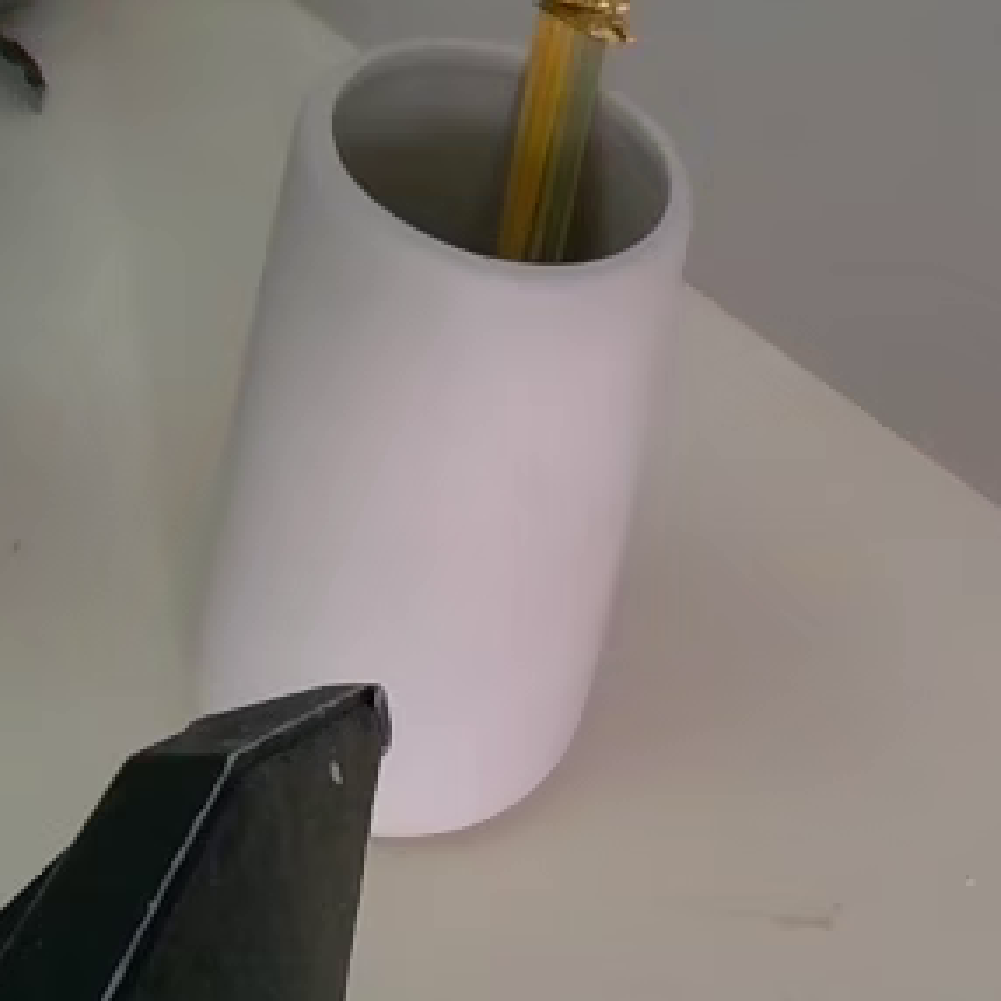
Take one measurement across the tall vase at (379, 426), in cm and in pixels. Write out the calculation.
True span ≈ 6.7 cm
Edges: (239, 396), (635, 482)
Span in the image = √((635 - 239)² + (482 - 396)²) = 405 px
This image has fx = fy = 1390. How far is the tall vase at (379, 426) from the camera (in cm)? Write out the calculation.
Depth = focal length × true span / span in the image = 1390 × 6.7 / 405 = 23.0 cm
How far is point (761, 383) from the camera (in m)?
0.408
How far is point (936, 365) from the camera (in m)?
0.439
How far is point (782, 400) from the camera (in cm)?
40.5
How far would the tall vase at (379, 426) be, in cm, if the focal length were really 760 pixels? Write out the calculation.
Depth = focal length × true span / span in the image = 760 × 6.7 / 405 = 12.6 cm
